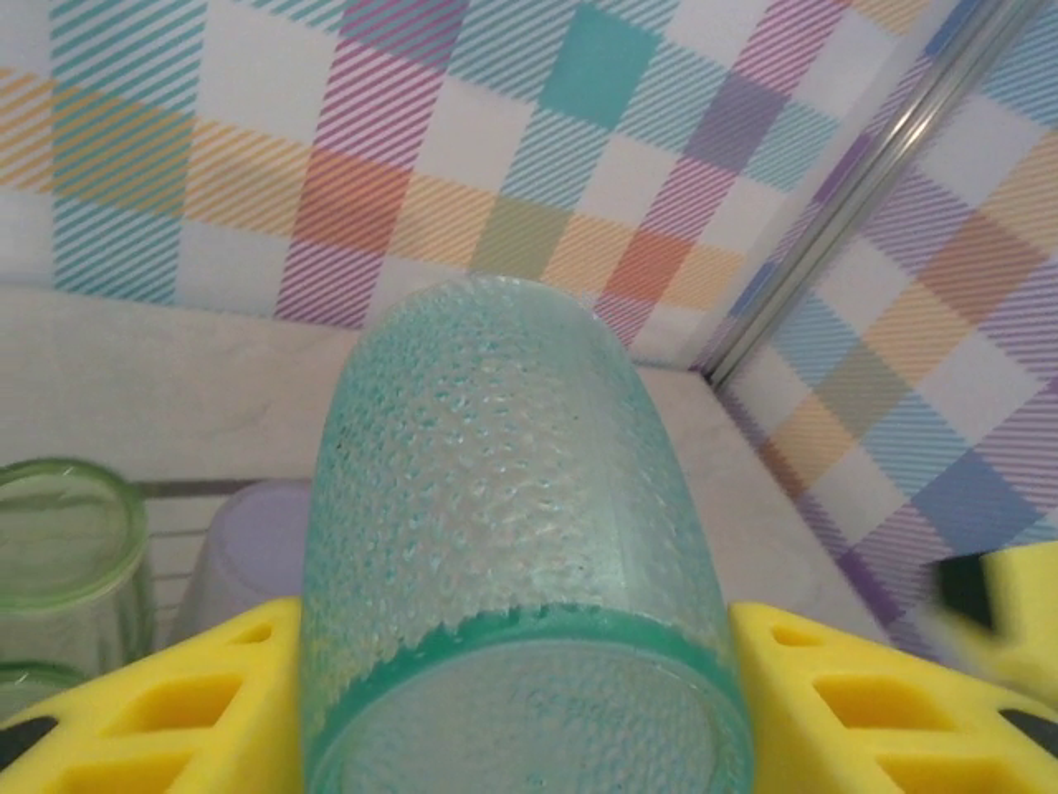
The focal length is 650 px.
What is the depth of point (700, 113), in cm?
63.5
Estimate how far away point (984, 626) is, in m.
0.173
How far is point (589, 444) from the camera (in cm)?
8.3
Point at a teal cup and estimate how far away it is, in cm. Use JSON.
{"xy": [521, 548], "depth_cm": 7.0}
